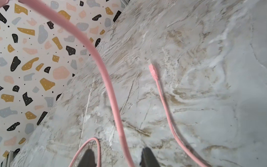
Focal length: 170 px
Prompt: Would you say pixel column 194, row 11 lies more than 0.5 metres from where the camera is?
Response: No

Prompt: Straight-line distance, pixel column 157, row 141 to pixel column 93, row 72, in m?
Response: Just about 0.330 metres.

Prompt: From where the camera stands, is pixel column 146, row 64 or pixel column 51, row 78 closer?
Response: Going with pixel column 146, row 64.

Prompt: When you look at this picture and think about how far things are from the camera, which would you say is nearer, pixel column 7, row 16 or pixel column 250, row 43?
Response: That would be pixel column 250, row 43.

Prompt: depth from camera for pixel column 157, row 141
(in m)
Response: 0.246 metres, roughly.

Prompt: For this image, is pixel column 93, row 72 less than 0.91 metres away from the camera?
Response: Yes

